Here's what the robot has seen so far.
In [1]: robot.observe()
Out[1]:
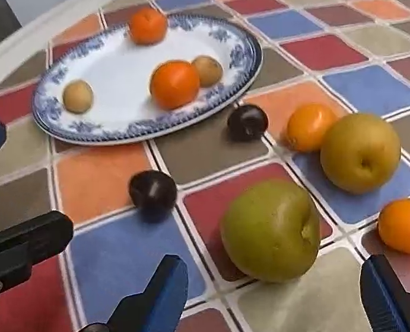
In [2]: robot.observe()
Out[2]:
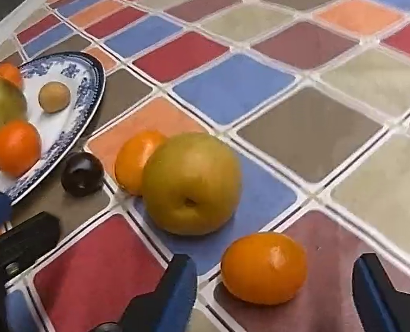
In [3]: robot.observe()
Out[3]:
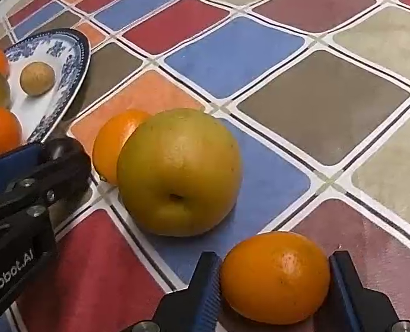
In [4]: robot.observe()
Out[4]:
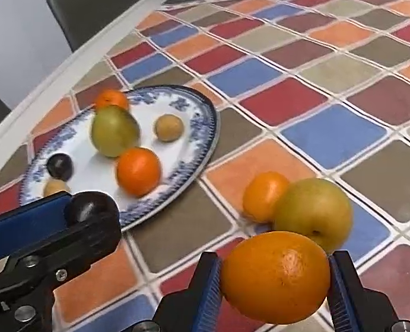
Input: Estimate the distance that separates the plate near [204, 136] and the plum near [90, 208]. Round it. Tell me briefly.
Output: I get 7in.
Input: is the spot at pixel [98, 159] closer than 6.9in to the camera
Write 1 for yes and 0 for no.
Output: 0
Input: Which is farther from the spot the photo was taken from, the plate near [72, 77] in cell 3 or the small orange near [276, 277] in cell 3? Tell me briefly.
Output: Farther: the plate
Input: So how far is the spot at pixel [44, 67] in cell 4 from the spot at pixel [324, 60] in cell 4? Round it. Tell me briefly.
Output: Roughly 42in in a straight line.
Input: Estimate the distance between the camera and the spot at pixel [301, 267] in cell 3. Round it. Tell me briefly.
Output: 4in, roughly.
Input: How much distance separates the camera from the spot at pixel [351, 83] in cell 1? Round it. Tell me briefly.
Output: It's roughly 12in from the lens.
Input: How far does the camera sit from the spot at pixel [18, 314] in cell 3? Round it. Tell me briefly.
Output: Close to 6in.
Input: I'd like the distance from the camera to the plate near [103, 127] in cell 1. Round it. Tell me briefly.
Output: I'd say 11in.
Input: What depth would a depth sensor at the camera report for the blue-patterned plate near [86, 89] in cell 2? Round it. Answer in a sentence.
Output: The camera is 11in from the blue-patterned plate near [86, 89] in cell 2.
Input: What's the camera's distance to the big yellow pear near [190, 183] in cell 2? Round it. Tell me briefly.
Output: About 6in.
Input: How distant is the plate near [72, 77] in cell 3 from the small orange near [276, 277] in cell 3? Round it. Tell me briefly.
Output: Straight line: 8in.
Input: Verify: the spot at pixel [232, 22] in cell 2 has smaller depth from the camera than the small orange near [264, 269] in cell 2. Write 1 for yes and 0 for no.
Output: 0
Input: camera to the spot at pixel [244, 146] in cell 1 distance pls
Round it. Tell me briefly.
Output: 10in or so.
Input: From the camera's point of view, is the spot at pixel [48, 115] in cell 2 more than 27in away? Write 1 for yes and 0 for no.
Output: 0
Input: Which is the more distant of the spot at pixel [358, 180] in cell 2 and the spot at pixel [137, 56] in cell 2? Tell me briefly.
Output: The spot at pixel [137, 56] in cell 2, it's more distant.
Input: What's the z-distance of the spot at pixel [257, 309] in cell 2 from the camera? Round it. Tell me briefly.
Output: Somewhere near 6in.
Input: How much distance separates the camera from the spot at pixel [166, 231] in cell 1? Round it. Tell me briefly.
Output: Depth: 8in.
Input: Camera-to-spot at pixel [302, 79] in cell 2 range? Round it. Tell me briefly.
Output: 10in.
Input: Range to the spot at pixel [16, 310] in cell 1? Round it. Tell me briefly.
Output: Maybe 7in.
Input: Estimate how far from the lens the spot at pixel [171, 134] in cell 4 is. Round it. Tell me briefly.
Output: It's about 13in away.
